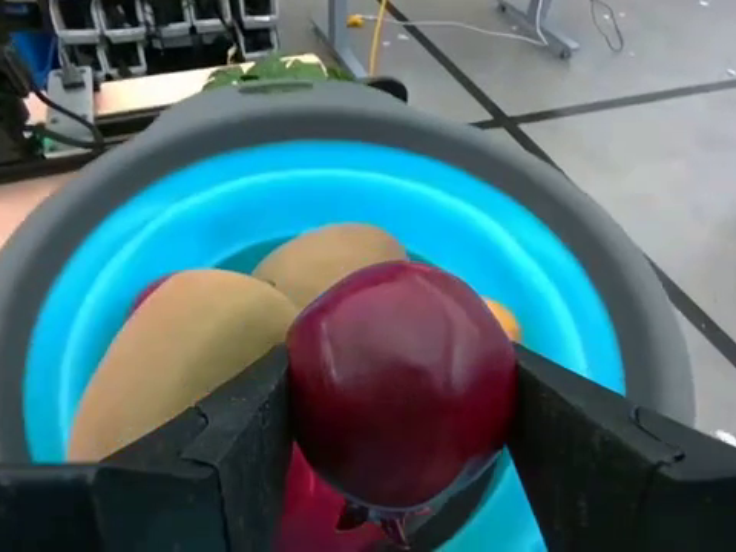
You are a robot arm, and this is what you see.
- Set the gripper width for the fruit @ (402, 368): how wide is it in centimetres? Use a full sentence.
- The fruit @ (402, 368) measures 4.3 centimeters across.
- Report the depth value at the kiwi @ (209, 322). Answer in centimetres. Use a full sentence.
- The camera sees the kiwi @ (209, 322) at a depth of 11.5 centimeters.
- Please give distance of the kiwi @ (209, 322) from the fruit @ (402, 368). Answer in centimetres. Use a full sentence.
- In the real scene, the kiwi @ (209, 322) and the fruit @ (402, 368) are separated by 5.2 centimeters, point to point.
